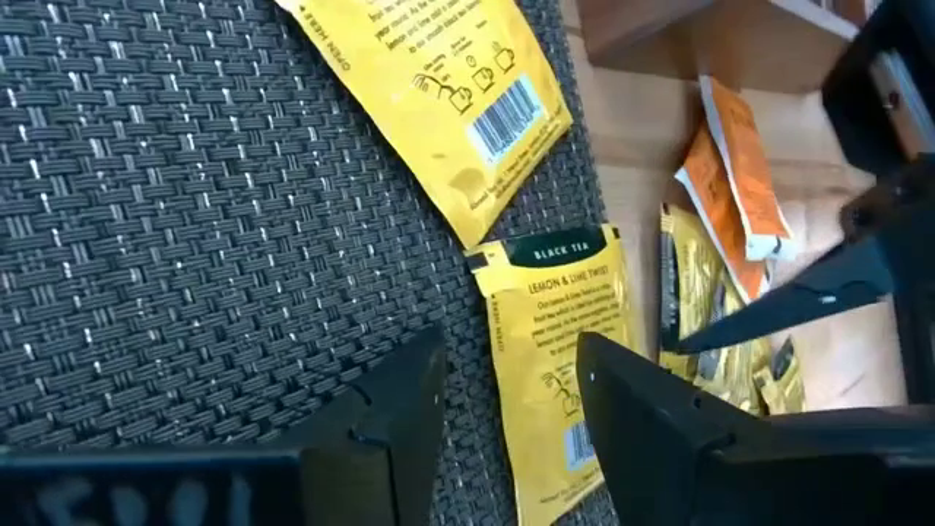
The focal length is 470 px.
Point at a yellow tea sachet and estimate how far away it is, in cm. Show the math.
Position in the image: (544, 316)
Opposite edges: (542, 235), (590, 493)
Span in the image = √((590 - 542)² + (493 - 235)²) = 262 px
Physical span ≈ 7.5 cm
Depth = focal length × physical span / span in the image = 470 × 7.5 / 262 = 13.5 cm
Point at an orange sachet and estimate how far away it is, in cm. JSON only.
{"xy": [738, 174], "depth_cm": 19.6}
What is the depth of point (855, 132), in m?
0.160
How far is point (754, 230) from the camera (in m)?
0.193
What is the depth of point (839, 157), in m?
0.342
